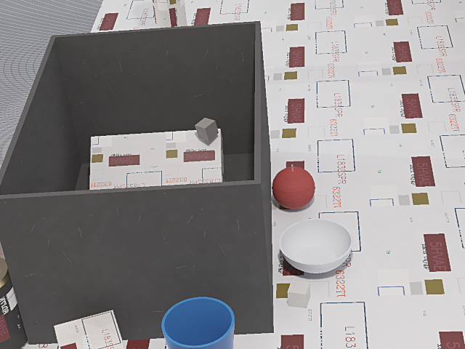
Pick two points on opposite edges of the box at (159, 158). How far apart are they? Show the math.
True span ≈ 19.0 cm
Endpoints: (90, 163), (222, 155)
Apparent span = √((222 − 90)² + (163 − 155)²) = 132 px
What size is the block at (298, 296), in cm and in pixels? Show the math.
True span ≈ 3.1 cm
Endpoints: (297, 307), (300, 281)
Apparent span = √((300 − 297)² + (307 − 281)²) = 26 px
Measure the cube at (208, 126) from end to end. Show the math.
True span ≈ 3.1 cm
Endpoints: (198, 135), (215, 122)
Apparent span = √((215 − 198)² + (135 − 122)²) = 21 px
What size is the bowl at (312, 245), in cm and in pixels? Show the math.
True span ≈ 9.4 cm
Endpoints: (279, 245), (352, 245)
Apparent span = 352 − 279 = 73 px
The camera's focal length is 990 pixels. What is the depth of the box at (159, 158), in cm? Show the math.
Depth = focal length × true span ÷ apparent span = 990 × 19.0 ÷ 132 = 142.5 cm
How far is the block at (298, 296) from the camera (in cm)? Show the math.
Depth = focal length × true span ÷ apparent span = 990 × 3.1 ÷ 26 = 118.0 cm
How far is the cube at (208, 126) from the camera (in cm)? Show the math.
Depth = focal length × true span ÷ apparent span = 990 × 3.1 ÷ 21 = 146.1 cm
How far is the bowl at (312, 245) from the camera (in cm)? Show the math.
Depth = focal length × true span ÷ apparent span = 990 × 9.4 ÷ 73 = 127.5 cm
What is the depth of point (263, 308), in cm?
116.8
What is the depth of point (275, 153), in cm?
151.4
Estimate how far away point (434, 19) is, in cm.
183.7
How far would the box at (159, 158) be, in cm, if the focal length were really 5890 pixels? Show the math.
Depth = focal length × true span ÷ apparent span = 5890 × 19.0 ÷ 132 = 847.8 cm
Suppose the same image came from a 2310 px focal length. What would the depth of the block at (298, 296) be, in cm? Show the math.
Depth = focal length × true span ÷ apparent span = 2310 × 3.1 ÷ 26 = 275.4 cm
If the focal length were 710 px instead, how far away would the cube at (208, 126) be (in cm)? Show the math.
Depth = focal length × true span ÷ apparent span = 710 × 3.1 ÷ 21 = 104.8 cm
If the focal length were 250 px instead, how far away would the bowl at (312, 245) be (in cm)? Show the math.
Depth = focal length × true span ÷ apparent span = 250 × 9.4 ÷ 73 = 32.2 cm
